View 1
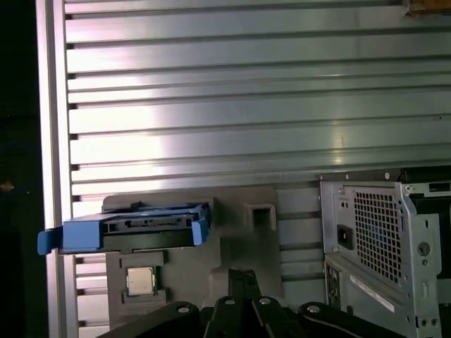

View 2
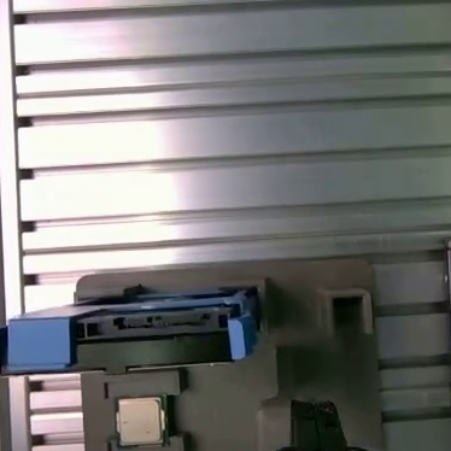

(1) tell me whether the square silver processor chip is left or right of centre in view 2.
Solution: left
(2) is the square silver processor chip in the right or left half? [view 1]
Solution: left
